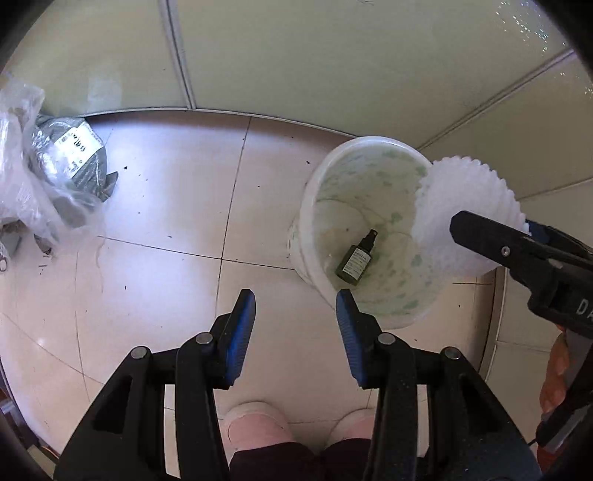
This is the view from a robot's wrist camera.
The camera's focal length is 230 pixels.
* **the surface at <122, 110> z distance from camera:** 24.5cm
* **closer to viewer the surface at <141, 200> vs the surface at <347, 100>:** the surface at <347, 100>
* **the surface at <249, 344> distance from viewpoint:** 30.6cm
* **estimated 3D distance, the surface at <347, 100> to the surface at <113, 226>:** 37.9cm
